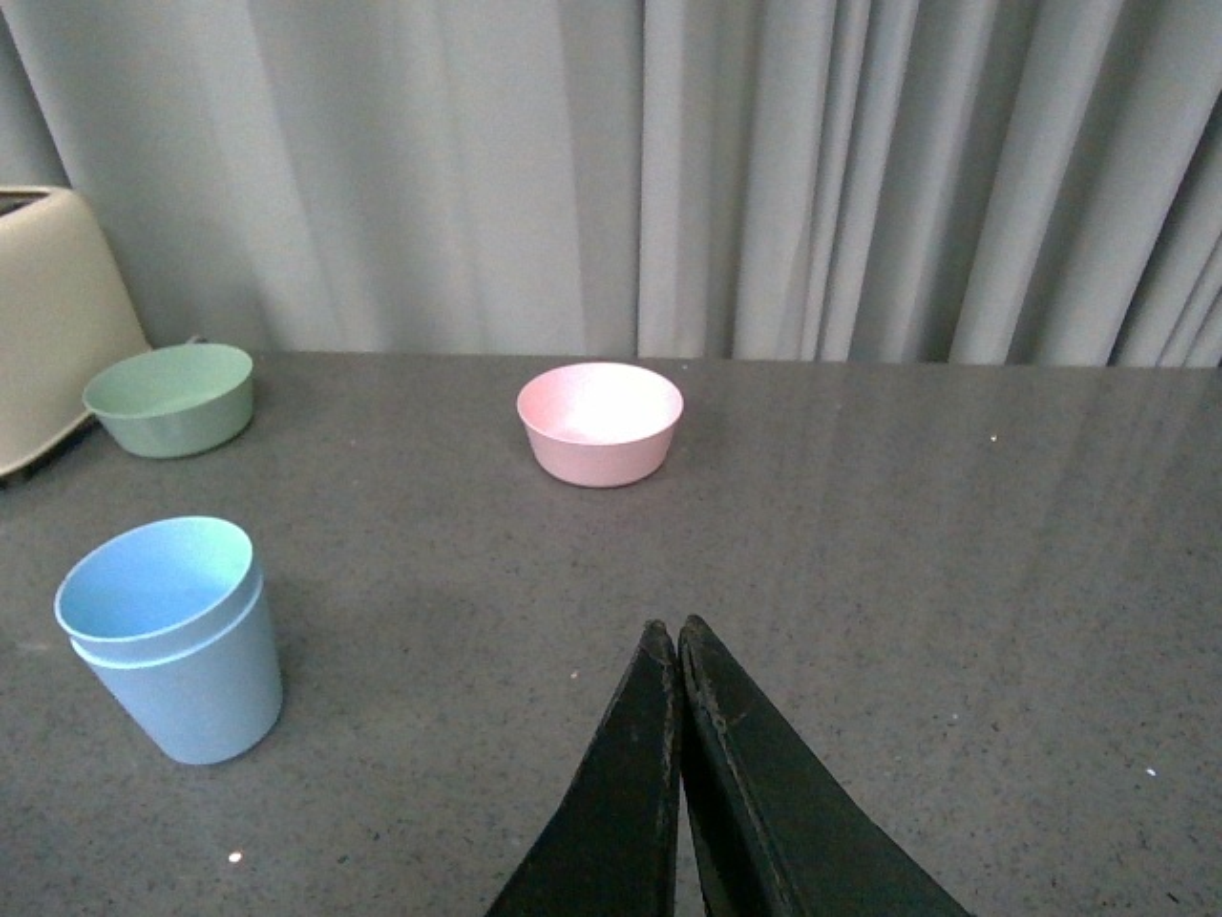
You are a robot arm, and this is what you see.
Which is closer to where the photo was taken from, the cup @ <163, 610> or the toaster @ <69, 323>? The cup
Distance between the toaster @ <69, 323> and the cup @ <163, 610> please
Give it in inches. 14.3 in
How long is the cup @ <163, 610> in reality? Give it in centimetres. 11.2 cm
